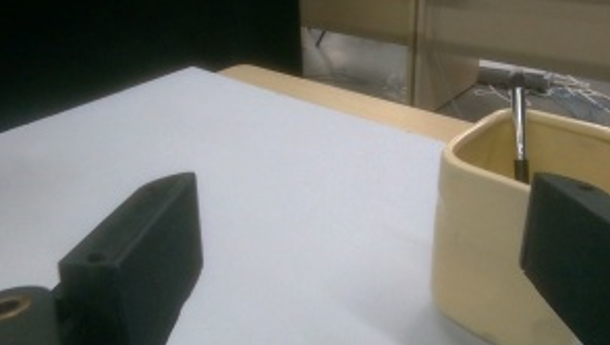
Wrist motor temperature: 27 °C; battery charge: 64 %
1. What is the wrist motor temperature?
The wrist motor temperature is 27 °C.
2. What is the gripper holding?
Nothing, as far as can be seen.
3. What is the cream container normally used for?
Holding small items.
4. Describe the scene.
Two dark gripper fingers reach over a table with a pale, whitish surface. A cream container with rounded corners stands on the right, with a thin metallic and black object sticking out of it. Behind the table are a dark area on the left and wooden furniture with some cables on the right.
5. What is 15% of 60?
9
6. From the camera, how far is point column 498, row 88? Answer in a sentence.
Its depth is about 2062 millimeters.
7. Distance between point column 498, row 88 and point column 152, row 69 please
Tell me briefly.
Roughly 1574 millimeters in a straight line.
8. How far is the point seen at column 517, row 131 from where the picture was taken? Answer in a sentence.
That's 249 millimeters.
